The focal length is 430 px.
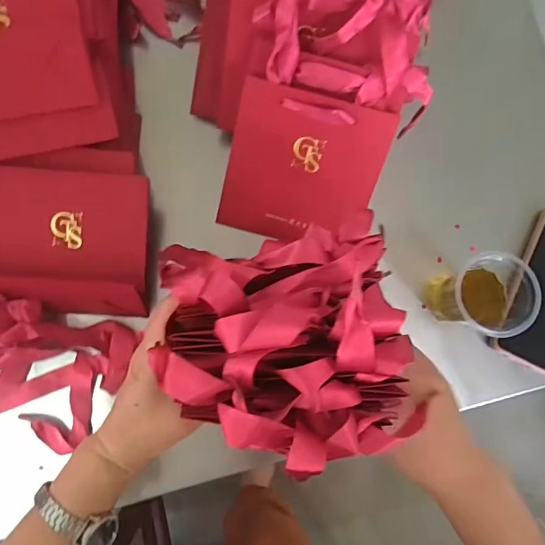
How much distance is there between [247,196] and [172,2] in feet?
0.777

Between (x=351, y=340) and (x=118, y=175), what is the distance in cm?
26.2

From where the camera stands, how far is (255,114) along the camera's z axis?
391 millimetres

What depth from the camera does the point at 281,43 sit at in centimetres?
35.9

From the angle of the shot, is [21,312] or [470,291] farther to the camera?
[470,291]

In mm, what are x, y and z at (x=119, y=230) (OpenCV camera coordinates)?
(-138, -38, 384)

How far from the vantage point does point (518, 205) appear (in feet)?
1.599

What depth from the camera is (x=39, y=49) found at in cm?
35.8

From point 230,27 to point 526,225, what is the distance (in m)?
0.358

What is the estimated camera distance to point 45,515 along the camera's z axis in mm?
281

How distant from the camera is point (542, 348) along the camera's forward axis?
0.439m

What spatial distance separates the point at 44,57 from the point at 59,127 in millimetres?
57

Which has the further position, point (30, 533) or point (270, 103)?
point (270, 103)

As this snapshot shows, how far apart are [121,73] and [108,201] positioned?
0.145 metres

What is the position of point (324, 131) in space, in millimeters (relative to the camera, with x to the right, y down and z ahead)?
(46, -126, 390)

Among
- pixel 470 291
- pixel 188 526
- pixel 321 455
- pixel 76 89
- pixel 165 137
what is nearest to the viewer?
pixel 321 455

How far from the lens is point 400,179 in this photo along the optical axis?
0.495 meters

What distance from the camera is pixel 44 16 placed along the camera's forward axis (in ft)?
1.176

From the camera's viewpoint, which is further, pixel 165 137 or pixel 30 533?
pixel 165 137

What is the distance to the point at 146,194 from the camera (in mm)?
385

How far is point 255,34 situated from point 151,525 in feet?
3.096

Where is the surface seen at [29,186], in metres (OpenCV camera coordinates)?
(-0.214, -0.076, 0.370)

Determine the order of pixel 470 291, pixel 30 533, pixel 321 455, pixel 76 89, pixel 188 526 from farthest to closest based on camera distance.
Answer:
pixel 188 526, pixel 470 291, pixel 76 89, pixel 30 533, pixel 321 455
